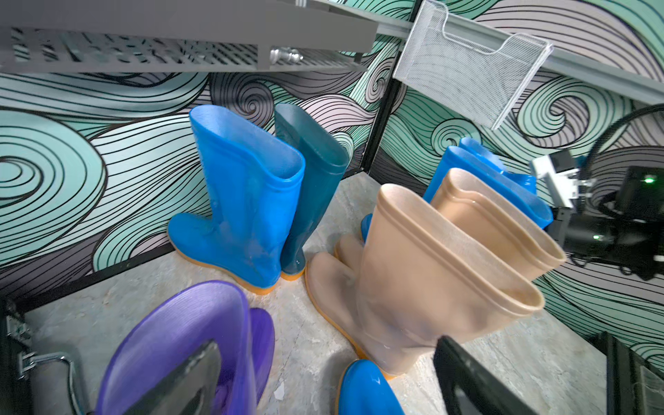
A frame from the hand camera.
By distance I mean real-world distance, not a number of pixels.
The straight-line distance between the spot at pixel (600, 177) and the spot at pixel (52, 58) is 80.5 centimeters.
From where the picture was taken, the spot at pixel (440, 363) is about 8.9 centimeters away.
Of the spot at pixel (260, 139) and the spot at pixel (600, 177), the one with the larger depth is the spot at pixel (600, 177).
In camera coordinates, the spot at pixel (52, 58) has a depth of 16.0 centimeters.
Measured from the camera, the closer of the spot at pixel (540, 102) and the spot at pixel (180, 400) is the spot at pixel (180, 400).
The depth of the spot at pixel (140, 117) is 34.1 centimeters.
